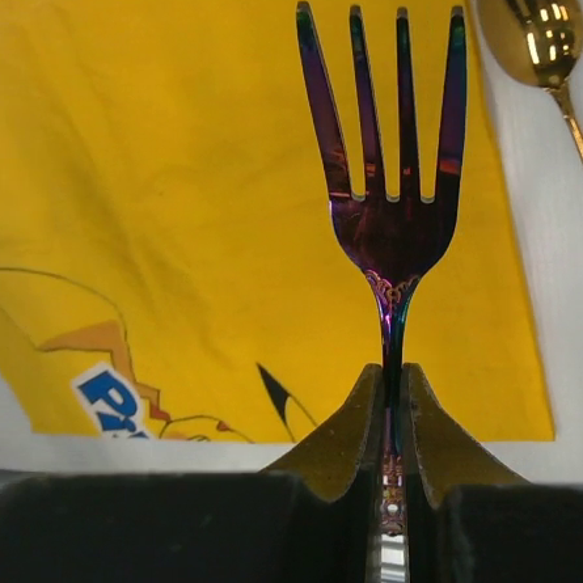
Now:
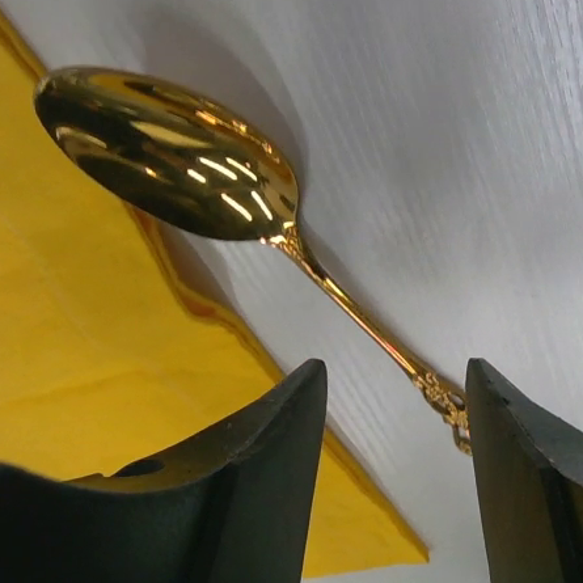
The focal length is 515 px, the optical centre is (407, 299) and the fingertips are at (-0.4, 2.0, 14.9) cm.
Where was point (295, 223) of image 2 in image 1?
[568, 72]
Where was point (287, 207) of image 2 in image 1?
[571, 55]
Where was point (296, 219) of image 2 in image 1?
[570, 69]
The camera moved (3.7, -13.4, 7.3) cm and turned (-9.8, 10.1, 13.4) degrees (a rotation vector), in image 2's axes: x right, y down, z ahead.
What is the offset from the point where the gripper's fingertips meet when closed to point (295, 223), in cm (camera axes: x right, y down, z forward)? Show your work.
Match in image 1: (568, 72)
Lens distortion: small
Corrected for the turn = (568, 72) rotated by (9.8, -10.1, -13.4) degrees = (414, -57)
Disparity in y = -57 − 223 = -280 px
Pixels from centre = -57 − 299 = -356 px
Depth = (focal length × move down − pixels from centre × move ahead) / disparity = (515 × (-13.4) − (-356) × 7.3) / (-280) = (-6901 − (-2598.8)) / (-280) = -4302.2 / (-280) = 15.4 cm
Right of the camera = (x − centre x) × depth / focal length = (295 − 407) × 15.4 / 515 = -3.3 cm
Down from the camera = (y − centre y) × depth / focal length = (223 − 299) × 15.4 / 515 = -2.3 cm
Offset = (right, down, depth) − fingertips = (-3.3, -2.3, 15.4) − (-0.4, 2.0, 14.9) = (-2.9, -4.3, 0.5) cm
Between the fingers? no
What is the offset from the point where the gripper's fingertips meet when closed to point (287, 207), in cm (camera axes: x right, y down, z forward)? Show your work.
Match in image 1: (571, 55)
Lens distortion: small
Corrected for the turn = (571, 55) rotated by (9.8, -10.1, -13.4) degrees = (413, -77)
Disparity in y = -77 − 207 = -284 px
Pixels from centre = -77 − 299 = -376 px
Depth = (focal length × move down − pixels from centre × move ahead) / disparity = (515 × (-13.4) − (-376) × 7.3) / (-284) = (-6901 − (-2744.8)) / (-284) = -4156.2 / (-284) = 14.6 cm
Right of the camera = (x − centre x) × depth / focal length = (287 − 407) × 14.6 / 515 = -3.4 cm
Down from the camera = (y − centre y) × depth / focal length = (207 − 299) × 14.6 / 515 = -2.6 cm
Offset = (right, down, depth) − fingertips = (-3.4, -2.6, 14.6) − (-0.4, 2.0, 14.9) = (-3.0, -4.6, -0.3) cm
Between the fingers? no
